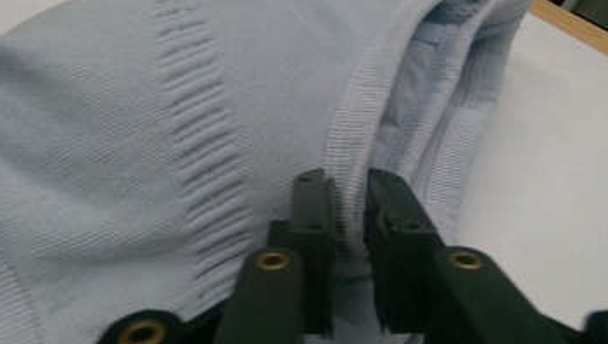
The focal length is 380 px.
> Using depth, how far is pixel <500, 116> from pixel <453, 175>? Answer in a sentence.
I get 7.2 cm.
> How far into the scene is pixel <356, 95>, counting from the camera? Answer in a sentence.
Its depth is about 12.4 cm.
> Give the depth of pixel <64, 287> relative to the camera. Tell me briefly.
Somewhere near 9.6 cm.
